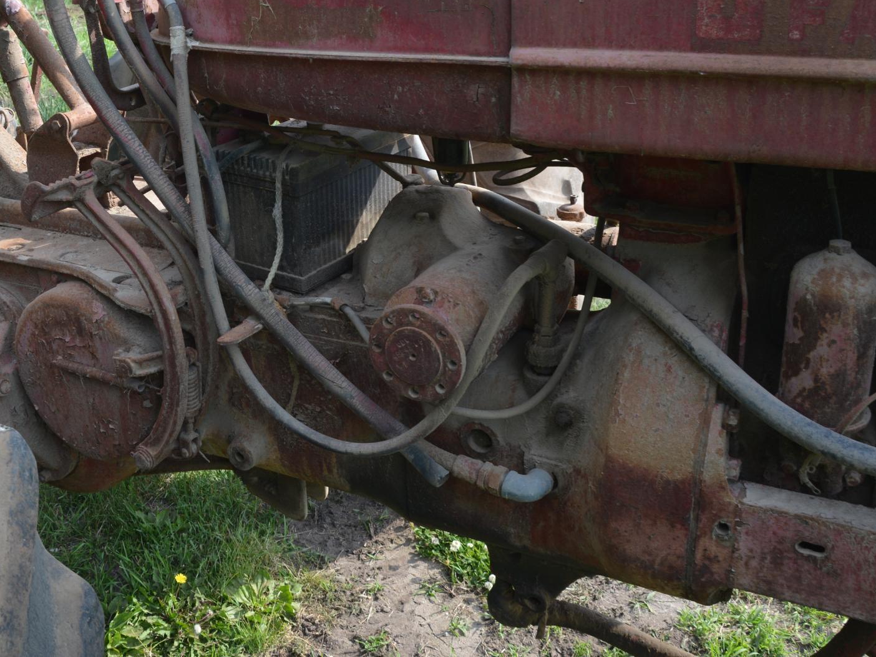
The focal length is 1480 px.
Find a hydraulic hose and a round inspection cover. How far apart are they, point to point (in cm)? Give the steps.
Hydraulic hose: pixel (184, 221), depth ≈ 185.3 cm
Round inspection cover: pixel (89, 370), depth ≈ 190.2 cm
Offset across the image ≈ 22.9 cm
Depth offset = 190.2 − 185.3 = 4.9 cm
Straight-line distance = √(offset across the image² + depth offset²) = √(22.9² + 4.9²) = 23.4 cm
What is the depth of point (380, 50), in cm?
160.0
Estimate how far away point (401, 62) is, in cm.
159.0
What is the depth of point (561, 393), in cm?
168.5
